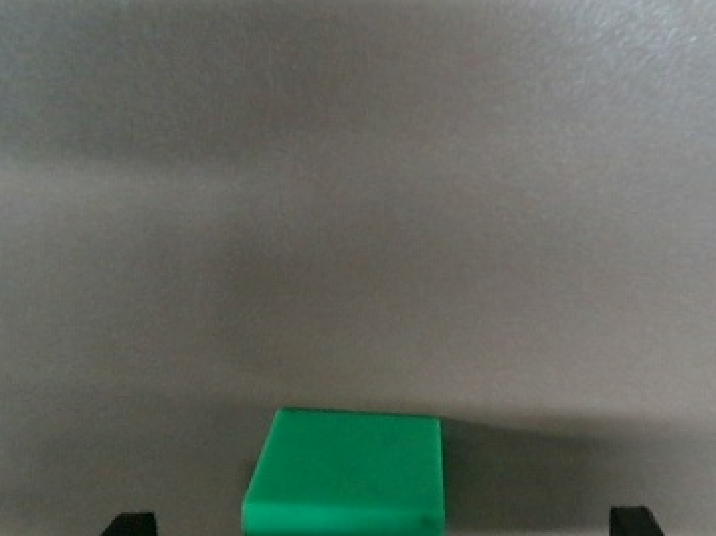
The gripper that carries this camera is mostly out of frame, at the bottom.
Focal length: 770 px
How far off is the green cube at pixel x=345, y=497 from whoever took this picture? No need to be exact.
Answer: It's roughly 14 cm from the lens.
